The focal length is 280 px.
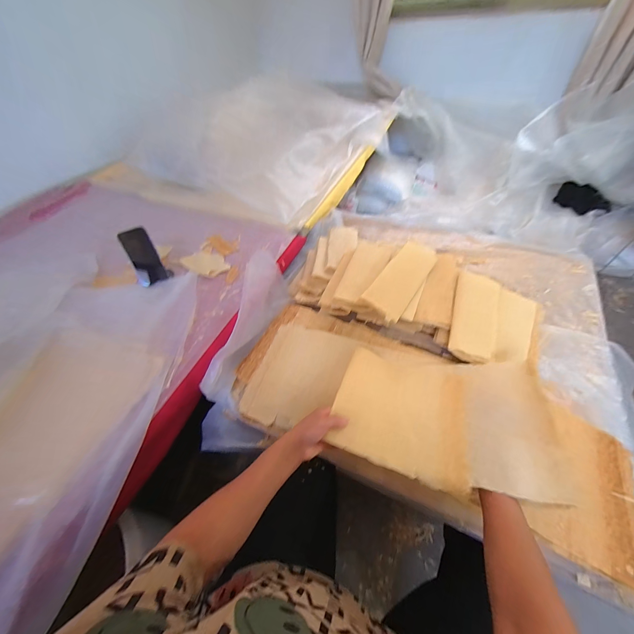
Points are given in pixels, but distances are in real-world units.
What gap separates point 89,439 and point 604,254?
7.444 feet

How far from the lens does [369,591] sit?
0.80 meters

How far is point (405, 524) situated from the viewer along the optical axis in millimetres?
902

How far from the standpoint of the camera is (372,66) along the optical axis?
1.76 m

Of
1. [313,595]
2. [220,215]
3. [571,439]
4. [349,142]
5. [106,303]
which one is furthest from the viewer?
[349,142]

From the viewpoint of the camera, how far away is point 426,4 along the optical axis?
1563mm

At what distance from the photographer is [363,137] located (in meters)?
1.36

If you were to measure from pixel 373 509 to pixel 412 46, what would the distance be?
248.6cm

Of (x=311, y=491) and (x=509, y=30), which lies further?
(x=509, y=30)

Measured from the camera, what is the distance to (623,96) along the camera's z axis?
1474 millimetres

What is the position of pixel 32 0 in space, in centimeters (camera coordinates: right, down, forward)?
(-87.8, -97.5, 84.9)

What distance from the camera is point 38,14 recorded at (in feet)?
2.87

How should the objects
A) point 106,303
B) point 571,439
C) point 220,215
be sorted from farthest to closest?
point 220,215, point 106,303, point 571,439

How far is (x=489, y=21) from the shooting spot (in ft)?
5.16

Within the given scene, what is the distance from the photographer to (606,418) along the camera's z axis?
24.19 inches

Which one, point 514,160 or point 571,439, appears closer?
point 571,439

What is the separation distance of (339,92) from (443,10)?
2.385ft

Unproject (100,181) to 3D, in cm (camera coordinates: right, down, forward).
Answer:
(-88.3, -55.1, 112.2)

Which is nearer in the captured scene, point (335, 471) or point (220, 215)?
point (335, 471)

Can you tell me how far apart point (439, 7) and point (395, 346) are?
2087mm

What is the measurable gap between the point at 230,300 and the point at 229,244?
273mm

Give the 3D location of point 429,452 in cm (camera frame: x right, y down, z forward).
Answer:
(20.3, 24.5, 49.6)

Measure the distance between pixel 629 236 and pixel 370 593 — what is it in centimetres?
212.1
